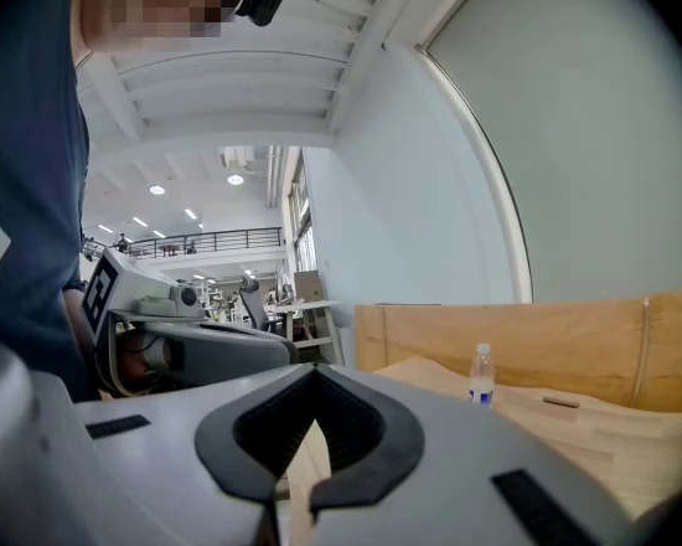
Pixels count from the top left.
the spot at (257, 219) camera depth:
645.8 cm
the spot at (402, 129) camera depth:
96.3 cm
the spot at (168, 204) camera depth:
504.7 cm
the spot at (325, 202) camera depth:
240.8 cm
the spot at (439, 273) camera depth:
89.3 cm
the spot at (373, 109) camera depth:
116.4 cm
